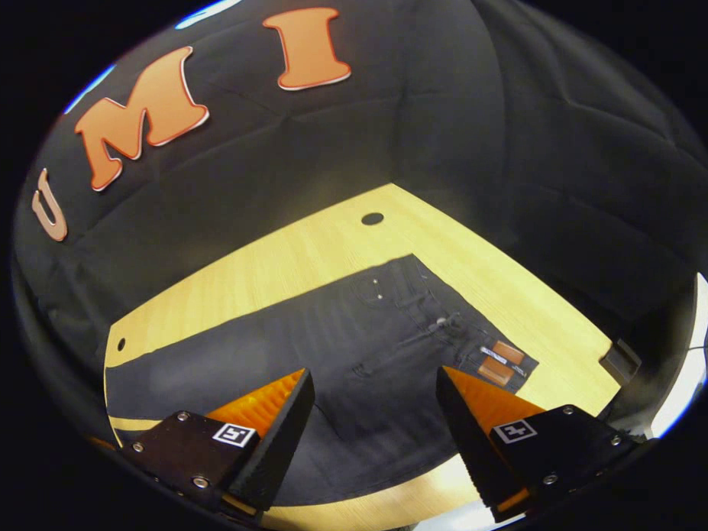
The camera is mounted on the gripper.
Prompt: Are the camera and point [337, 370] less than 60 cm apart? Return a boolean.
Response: True

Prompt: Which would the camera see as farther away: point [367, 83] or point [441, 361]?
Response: Point [367, 83].

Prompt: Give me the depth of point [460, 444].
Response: 7.6 cm.

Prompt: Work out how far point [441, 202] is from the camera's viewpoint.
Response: 79.0 cm.

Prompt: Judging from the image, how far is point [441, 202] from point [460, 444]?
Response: 83.5 cm.

